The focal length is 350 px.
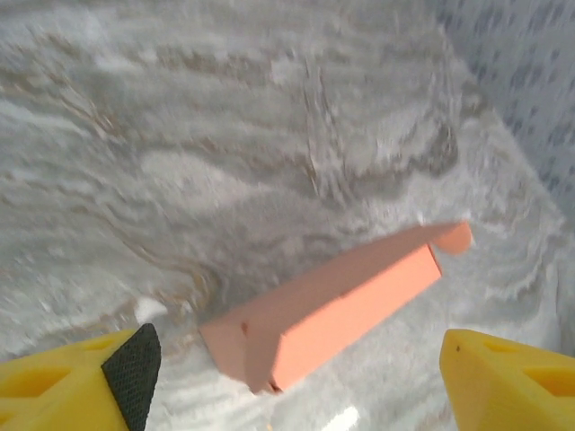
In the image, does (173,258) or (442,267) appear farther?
(442,267)

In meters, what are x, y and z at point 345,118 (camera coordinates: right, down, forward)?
(0.063, -0.115, 0.415)

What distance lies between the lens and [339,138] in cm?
39.9

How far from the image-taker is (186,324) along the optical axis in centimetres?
26.7

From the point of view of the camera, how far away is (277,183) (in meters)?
0.34

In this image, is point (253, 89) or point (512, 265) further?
point (512, 265)

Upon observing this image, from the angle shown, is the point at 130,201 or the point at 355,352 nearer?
the point at 130,201

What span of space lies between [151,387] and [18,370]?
1.22 inches

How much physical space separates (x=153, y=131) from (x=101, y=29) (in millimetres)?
113

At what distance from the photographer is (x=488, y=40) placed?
0.60 meters

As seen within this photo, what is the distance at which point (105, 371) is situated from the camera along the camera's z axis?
0.229 feet

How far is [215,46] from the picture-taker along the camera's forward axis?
1.218ft

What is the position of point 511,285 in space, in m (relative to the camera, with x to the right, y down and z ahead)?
(0.274, 0.086, 0.435)

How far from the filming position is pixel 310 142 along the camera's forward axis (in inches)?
14.94

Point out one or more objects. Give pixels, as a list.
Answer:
- box (332, 310)

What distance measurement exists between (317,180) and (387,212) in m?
0.09

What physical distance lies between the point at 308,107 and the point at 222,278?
0.713 ft

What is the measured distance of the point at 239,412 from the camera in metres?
0.26
